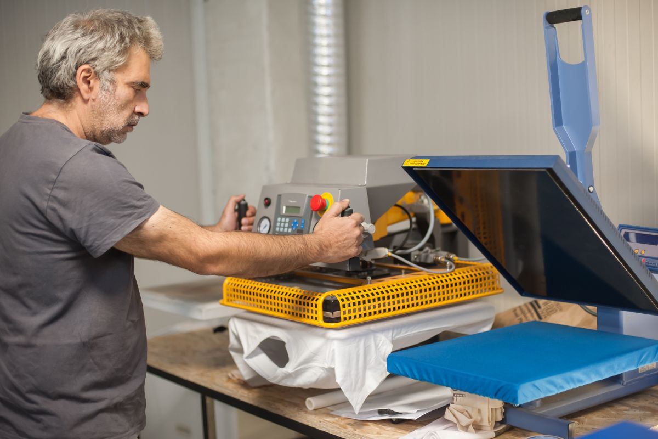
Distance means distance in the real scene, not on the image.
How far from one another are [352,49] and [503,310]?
1.29 meters

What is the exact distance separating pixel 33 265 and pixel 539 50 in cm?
164

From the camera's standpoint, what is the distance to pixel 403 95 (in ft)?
8.83

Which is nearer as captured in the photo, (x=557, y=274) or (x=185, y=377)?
(x=557, y=274)

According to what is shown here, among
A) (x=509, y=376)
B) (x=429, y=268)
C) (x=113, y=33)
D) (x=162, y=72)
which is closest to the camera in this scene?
(x=509, y=376)

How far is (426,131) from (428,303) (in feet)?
3.57

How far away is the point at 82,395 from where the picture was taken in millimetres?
1396

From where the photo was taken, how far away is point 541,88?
2182mm

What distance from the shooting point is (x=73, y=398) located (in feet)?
4.58

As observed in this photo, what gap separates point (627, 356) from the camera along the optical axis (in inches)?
51.0

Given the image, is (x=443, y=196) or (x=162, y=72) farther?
(x=162, y=72)

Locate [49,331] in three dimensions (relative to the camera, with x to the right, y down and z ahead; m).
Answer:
(-0.57, 0.23, 1.38)

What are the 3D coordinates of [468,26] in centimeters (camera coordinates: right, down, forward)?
(50, -68, 241)

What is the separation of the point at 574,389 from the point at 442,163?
609mm

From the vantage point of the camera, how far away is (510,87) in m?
2.28

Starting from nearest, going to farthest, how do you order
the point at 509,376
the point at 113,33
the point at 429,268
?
1. the point at 509,376
2. the point at 113,33
3. the point at 429,268

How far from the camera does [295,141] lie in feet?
9.71

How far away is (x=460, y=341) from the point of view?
1452 millimetres

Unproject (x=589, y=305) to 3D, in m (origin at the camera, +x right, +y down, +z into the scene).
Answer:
(0.58, 0.19, 1.51)

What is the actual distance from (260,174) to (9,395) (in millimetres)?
1682

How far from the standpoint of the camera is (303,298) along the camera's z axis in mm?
1566

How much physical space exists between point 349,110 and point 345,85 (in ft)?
0.81

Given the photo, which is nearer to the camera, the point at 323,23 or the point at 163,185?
the point at 323,23
